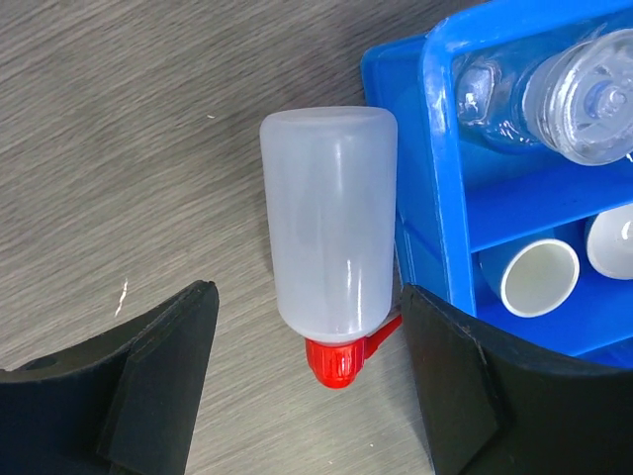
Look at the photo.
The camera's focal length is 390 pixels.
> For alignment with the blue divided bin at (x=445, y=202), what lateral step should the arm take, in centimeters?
Right 4.6 centimeters
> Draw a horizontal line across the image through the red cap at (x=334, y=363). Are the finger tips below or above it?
Above
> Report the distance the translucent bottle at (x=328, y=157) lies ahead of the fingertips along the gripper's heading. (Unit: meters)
0.038 meters
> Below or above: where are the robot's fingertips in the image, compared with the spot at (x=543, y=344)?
Above
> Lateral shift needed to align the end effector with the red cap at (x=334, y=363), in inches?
Right 0.5 inches
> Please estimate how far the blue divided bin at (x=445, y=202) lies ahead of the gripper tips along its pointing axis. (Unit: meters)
0.010 meters
